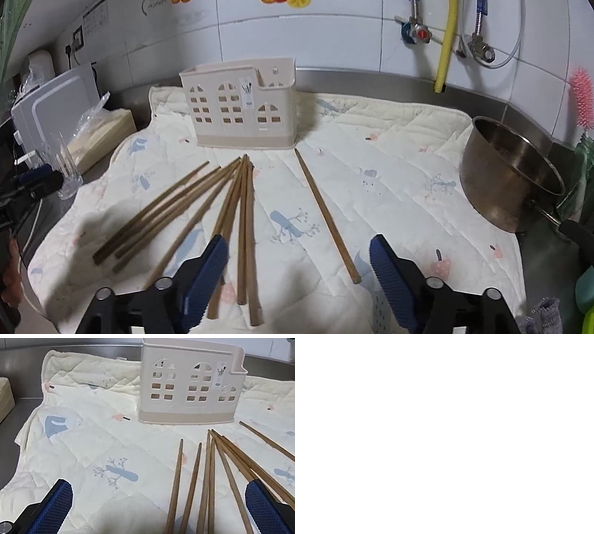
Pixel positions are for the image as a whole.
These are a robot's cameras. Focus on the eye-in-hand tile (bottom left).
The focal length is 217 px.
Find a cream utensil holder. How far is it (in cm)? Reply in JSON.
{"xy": [191, 381], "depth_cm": 35.2}
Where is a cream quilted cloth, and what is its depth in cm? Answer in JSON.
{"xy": [101, 447], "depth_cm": 31.6}
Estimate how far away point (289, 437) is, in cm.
38.9
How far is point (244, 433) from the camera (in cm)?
39.0
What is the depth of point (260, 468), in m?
0.30
